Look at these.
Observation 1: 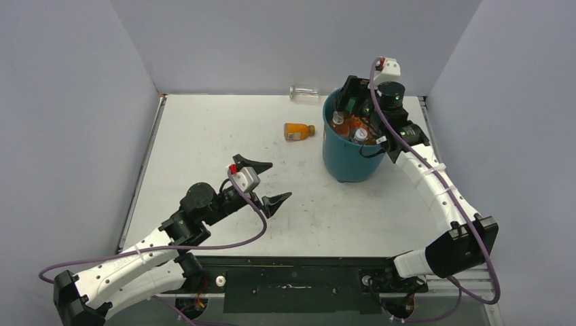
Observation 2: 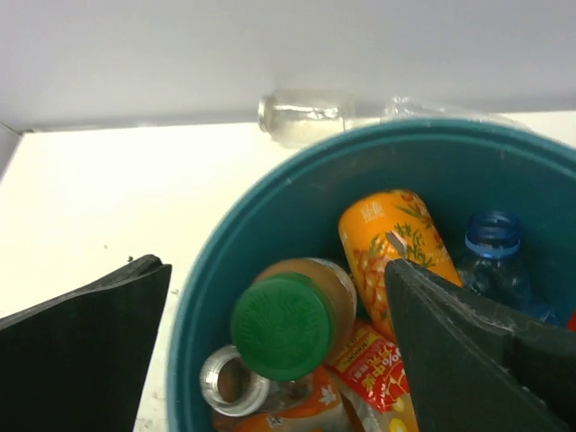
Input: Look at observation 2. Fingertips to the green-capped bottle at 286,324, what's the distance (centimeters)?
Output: 2.3
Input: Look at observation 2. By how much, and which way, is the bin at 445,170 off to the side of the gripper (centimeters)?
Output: right by 10.1
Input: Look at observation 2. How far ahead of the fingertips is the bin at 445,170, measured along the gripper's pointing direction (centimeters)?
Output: 8.9
